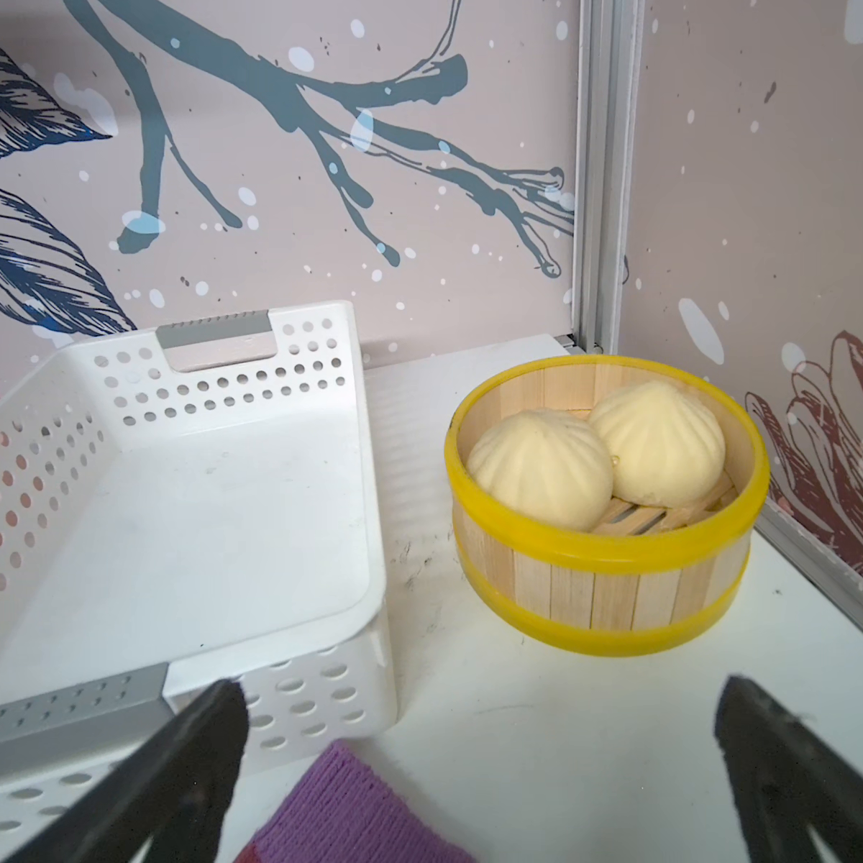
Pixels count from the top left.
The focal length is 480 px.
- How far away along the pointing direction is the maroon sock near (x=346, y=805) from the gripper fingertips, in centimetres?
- 3.7 cm
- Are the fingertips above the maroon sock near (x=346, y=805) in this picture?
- Yes
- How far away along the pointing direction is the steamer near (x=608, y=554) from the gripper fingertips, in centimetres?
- 8.8 cm
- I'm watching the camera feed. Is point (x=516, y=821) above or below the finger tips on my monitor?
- Below
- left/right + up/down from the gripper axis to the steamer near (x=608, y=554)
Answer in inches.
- Right: 2.0 in, down: 1.6 in
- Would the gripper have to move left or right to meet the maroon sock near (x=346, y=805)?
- Left
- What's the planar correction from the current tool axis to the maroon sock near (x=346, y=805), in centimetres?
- Left: 4.9 cm, down: 10.5 cm
